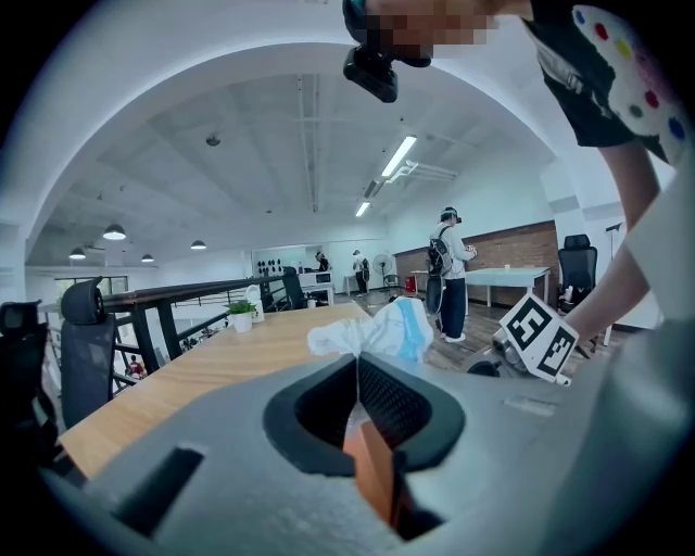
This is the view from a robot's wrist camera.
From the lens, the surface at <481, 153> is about 2.2 m away.
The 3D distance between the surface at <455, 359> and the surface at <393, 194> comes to 4.6 m.
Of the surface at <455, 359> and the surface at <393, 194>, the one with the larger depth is the surface at <393, 194>.
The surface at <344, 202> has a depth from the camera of 5.5 m.
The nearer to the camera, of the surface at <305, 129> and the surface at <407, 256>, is the surface at <305, 129>.
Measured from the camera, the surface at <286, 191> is 4.3 m away.
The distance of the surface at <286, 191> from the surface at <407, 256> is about 4.4 m.
